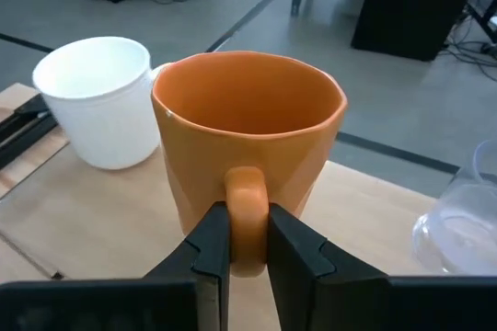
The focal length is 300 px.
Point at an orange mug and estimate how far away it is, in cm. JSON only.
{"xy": [245, 138], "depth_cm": 10.2}
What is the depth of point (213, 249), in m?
0.068
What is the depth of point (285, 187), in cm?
11.8
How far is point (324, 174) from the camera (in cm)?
27.0
